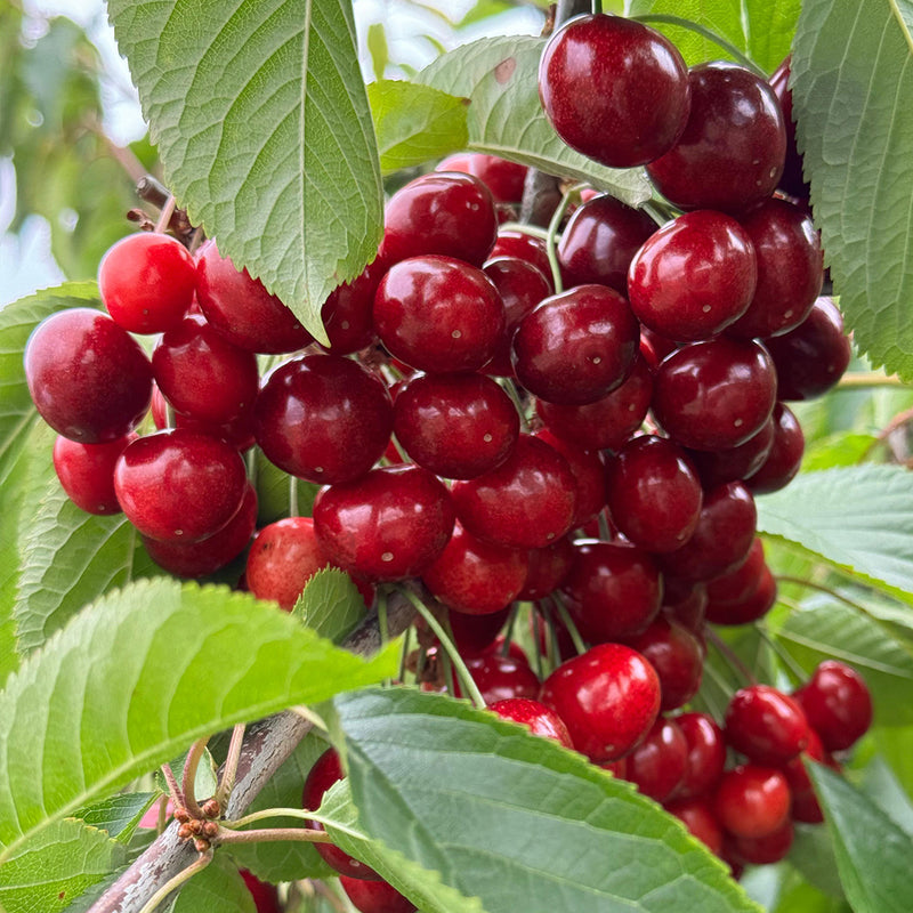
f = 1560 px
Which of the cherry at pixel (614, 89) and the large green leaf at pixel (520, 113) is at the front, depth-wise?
cherry
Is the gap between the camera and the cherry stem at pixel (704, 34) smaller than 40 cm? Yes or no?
Yes.
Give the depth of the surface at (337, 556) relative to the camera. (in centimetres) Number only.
26.1
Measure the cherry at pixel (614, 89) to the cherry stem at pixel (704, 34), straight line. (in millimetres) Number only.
45
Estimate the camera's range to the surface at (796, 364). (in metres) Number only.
0.295
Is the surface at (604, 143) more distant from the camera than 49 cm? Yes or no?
No.
